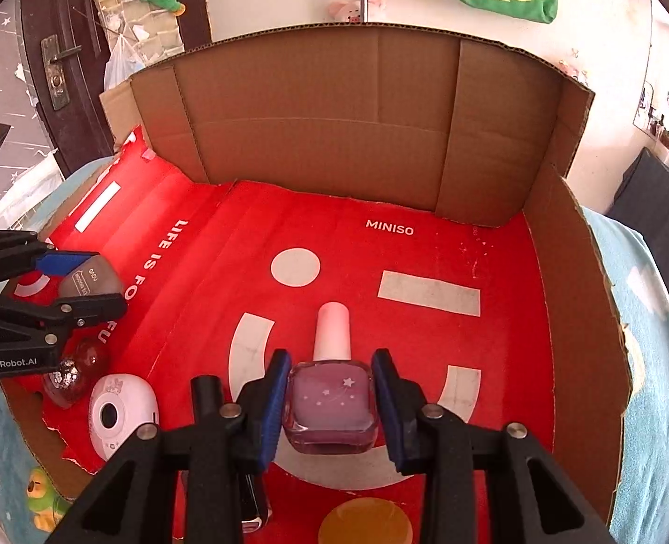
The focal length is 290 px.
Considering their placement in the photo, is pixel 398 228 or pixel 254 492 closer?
pixel 254 492

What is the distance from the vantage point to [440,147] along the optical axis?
169 millimetres

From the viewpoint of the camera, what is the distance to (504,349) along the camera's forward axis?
137mm

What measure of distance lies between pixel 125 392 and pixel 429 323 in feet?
0.55

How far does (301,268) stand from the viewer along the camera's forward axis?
184mm

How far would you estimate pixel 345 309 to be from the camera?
0.15m

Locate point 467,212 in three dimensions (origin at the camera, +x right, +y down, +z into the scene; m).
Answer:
(0.100, -0.045, 0.196)

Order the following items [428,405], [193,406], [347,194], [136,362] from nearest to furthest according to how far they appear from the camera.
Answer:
[428,405], [193,406], [136,362], [347,194]

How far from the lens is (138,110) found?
0.20m

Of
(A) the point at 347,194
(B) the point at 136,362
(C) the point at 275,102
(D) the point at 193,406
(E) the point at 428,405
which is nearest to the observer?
(E) the point at 428,405

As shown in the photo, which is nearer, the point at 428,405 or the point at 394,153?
the point at 428,405

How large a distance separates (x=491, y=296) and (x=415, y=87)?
138 mm

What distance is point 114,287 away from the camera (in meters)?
0.15

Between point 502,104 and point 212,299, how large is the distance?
21.6cm

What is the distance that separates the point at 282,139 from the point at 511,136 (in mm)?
163

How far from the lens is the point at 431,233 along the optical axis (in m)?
0.20

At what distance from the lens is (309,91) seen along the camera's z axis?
16.6 centimetres

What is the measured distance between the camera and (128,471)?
1.72 inches

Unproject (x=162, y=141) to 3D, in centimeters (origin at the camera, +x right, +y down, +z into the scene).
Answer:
(-16.9, -13.1, 22.6)

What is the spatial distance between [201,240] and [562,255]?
236 mm

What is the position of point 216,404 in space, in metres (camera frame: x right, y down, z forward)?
(-0.054, 0.060, 0.113)

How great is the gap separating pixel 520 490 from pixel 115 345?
216 millimetres

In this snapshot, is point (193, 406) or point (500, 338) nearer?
point (193, 406)
